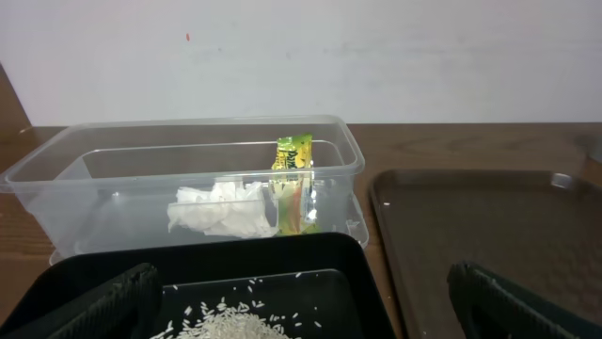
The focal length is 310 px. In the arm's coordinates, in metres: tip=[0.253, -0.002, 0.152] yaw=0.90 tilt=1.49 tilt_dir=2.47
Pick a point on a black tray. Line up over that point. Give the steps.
Black tray: at (331, 295)
Spot straight below the gripper: below the image
Offset right in the image ≈ 0.030 m
Offset up in the image ≈ 0.115 m
Image right, in the arm's axes = (cos(yaw), sin(yaw)) = (cos(0.90), sin(0.90)) = (0.622, 0.783)
Image up, in the arm's axes = (-sin(yaw), cos(yaw)) = (-0.783, 0.622)
Move = offset right * image right + offset up * image up = 0.030 * (0.622, 0.783) + 0.115 * (-0.783, 0.622) = (-0.071, 0.095) m
Goal = tip + move = (0.253, -0.002) + (-0.071, 0.095) = (0.182, 0.093) m
Length of the move = sqrt((-0.071)^2 + 0.095^2) = 0.119 m
Lined up before moving (within 0.02 m)? 0.119 >= 0.02, so no
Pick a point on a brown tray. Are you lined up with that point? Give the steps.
Brown tray: at (511, 220)
Spot straight below the gripper: below the image
Offset right in the image ≈ 0.253 m
Offset up in the image ≈ 0.216 m
Image right, in the arm's axes = (cos(yaw), sin(yaw)) = (cos(0.90), sin(0.90)) = (0.622, 0.783)
Image up, in the arm's axes = (-sin(yaw), cos(yaw)) = (-0.783, 0.622)
Move = offset right * image right + offset up * image up = 0.253 * (0.622, 0.783) + 0.216 * (-0.783, 0.622) = (-0.012, 0.332) m
Goal = tip + move = (0.253, -0.002) + (-0.012, 0.332) = (0.241, 0.330) m
Length of the move = sqrt((-0.012)^2 + 0.332^2) = 0.332 m
Lined up (within 0.02 m)? 0.332 >= 0.02, so no
